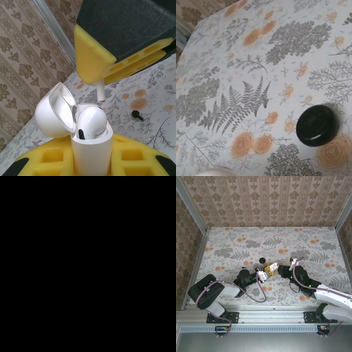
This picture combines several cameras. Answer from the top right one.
Would you say the flat black round disc located at (317,124) is wider than 1 inch? True or false? -> true
Checking: how far is the flat black round disc located at (317,124) from my camera right now (inches)? -> around 12.5 inches
